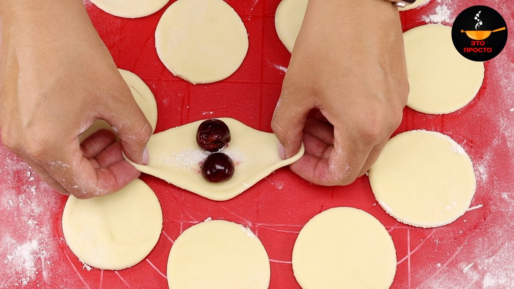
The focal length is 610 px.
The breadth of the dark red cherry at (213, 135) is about 2.3 cm.
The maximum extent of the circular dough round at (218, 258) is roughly 6.9 cm.
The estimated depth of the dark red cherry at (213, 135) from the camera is 41.8 cm.
